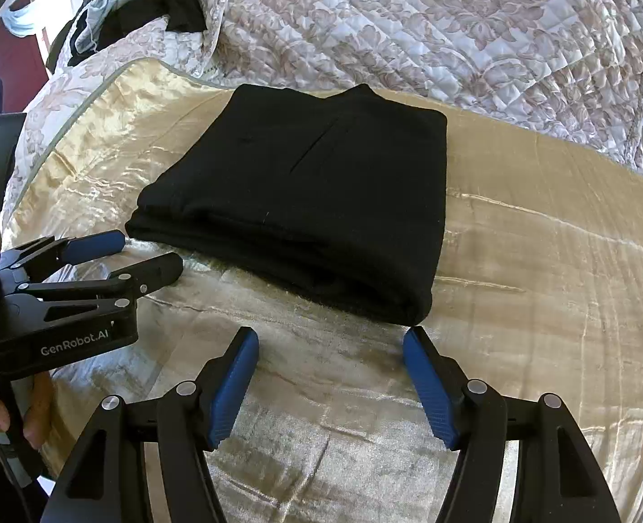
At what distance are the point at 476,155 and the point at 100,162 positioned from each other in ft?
1.463

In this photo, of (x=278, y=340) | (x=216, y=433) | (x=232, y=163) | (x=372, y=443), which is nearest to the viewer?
(x=216, y=433)

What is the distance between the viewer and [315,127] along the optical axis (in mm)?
193

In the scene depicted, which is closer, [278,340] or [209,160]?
[278,340]

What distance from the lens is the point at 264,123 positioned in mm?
207

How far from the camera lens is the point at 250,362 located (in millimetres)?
101

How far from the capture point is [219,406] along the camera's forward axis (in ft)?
0.227

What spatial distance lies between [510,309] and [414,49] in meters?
0.392

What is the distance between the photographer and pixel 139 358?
0.118 meters

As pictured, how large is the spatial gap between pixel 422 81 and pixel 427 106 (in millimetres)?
129

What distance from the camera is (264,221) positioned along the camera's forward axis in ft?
0.368

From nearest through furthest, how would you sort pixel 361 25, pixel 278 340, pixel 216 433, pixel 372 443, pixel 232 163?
pixel 216 433 → pixel 372 443 → pixel 278 340 → pixel 232 163 → pixel 361 25

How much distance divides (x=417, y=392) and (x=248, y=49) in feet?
1.839

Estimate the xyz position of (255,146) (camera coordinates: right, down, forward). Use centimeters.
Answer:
(-4.8, -8.2, 18.4)

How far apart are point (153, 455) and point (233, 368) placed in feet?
0.236

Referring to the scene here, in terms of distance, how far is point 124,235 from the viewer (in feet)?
0.593

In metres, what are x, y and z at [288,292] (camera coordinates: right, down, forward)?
(-0.016, 0.015, 0.136)

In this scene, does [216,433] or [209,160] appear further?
[209,160]

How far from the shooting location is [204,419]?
63mm

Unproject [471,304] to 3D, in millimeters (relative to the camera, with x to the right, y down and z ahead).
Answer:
(73, 21, 120)

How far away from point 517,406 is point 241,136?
0.776 feet

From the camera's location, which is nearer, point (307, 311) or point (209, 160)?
point (307, 311)

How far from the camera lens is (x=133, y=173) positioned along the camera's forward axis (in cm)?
24.2
